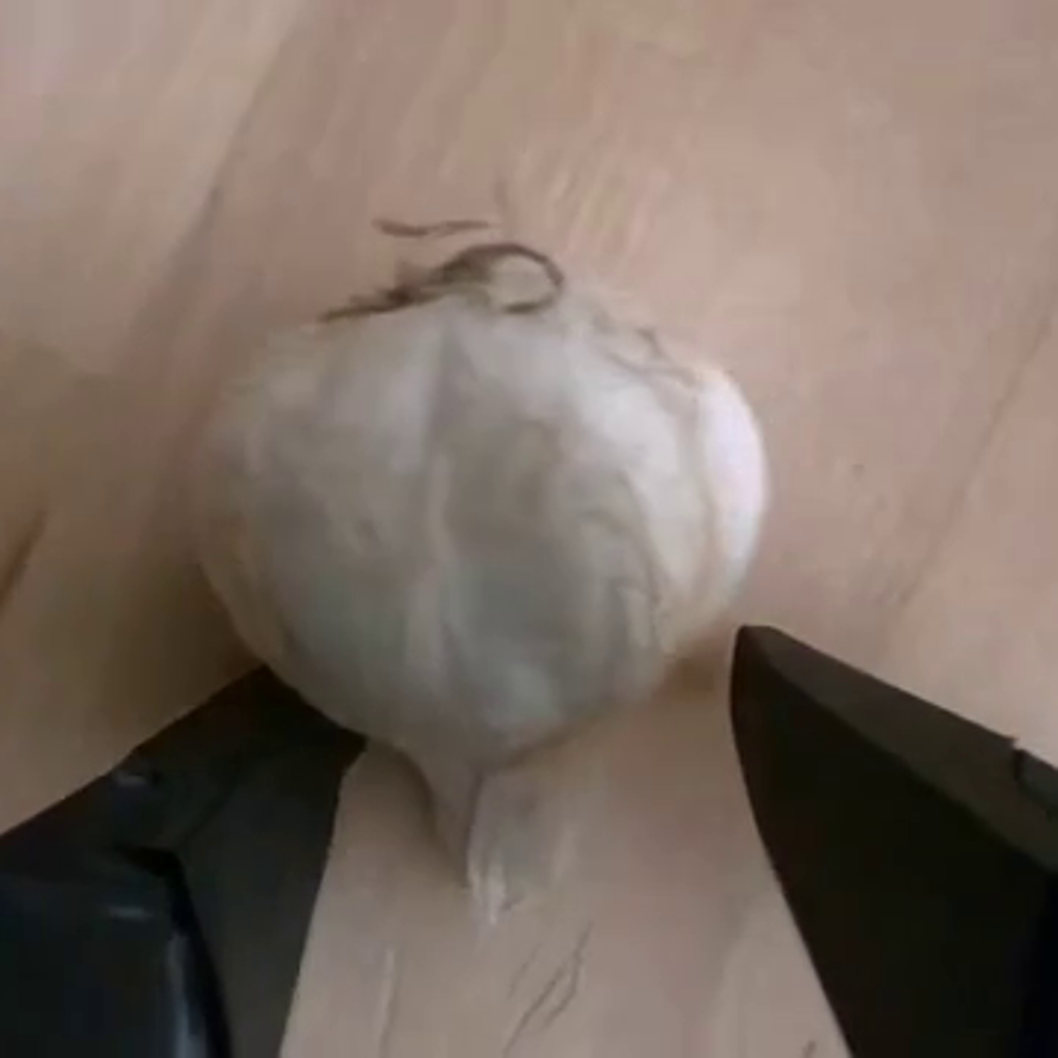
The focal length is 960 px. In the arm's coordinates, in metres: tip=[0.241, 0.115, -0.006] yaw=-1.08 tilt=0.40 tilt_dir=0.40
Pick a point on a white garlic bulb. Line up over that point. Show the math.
White garlic bulb: pixel (486, 530)
Where the gripper would land: (529, 696)
Gap right in the picture ≈ -0.005 m
Gap up in the picture ≈ 0.018 m
Picture right, in the arm's axes = (cos(yaw), sin(yaw)) = (cos(-1.08), sin(-1.08)) = (0.471, -0.882)
Picture up, in the arm's axes = (-sin(yaw), cos(yaw)) = (0.882, 0.471)
Move = gap right × picture right + gap up × picture up = -0.005 × (0.471, -0.882) + 0.018 × (0.882, 0.471) = (0.014, 0.013) m
Goal = tip + move = (0.241, 0.115) + (0.014, 0.013) = (0.255, 0.128) m
Distance to move = √(0.014² + 0.013²) = 0.019 m
Lined up before the move (within 0.02 m)? 0.019 < 0.02, so yes
